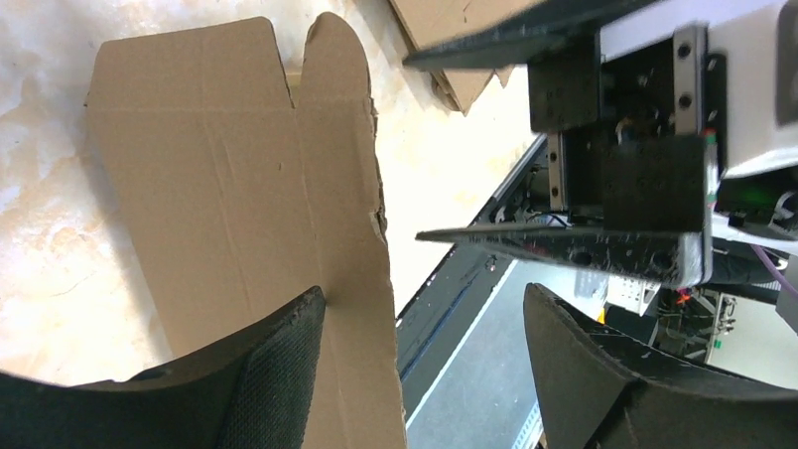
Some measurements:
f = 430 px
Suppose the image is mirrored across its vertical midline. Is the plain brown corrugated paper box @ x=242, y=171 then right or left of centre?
right

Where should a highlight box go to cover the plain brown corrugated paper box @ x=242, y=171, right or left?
left

